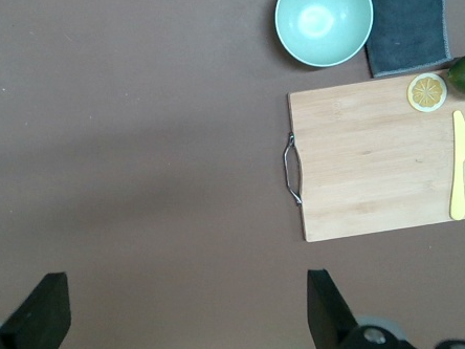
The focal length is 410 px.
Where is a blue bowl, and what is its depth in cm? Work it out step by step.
Pixel: (324, 13)
Endpoints: (275, 16), (372, 16)
Size in the image = 372 - 275 = 97 px
True size: about 13.1 cm
Distance = focal length * true size / size in the image = 410 * 13.1 / 97 = 55.4 cm
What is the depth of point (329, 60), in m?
0.565
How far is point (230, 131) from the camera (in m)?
0.616
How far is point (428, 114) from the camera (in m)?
0.609
